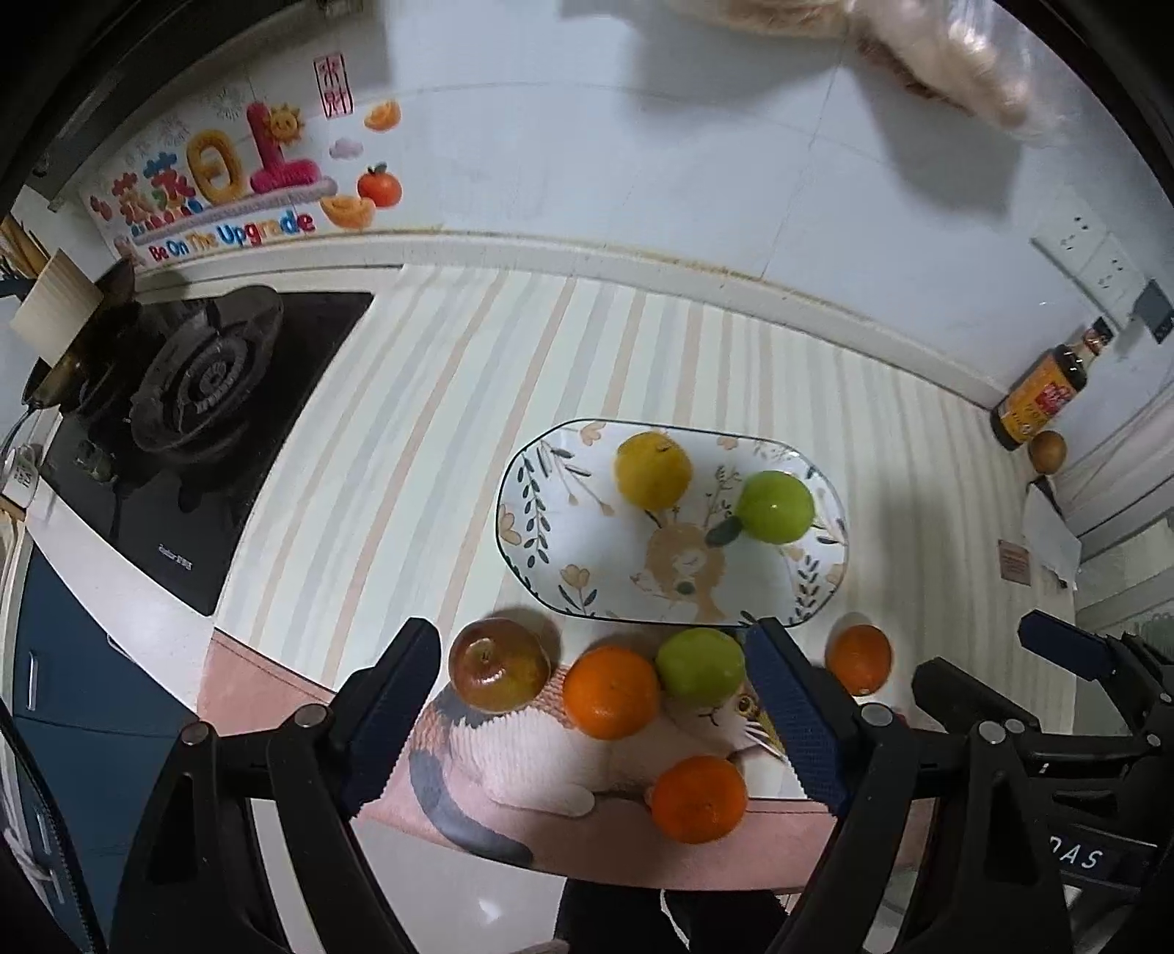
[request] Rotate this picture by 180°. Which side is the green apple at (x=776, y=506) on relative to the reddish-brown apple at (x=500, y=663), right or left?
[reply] Left.
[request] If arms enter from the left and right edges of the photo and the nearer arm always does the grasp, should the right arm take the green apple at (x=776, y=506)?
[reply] Yes.
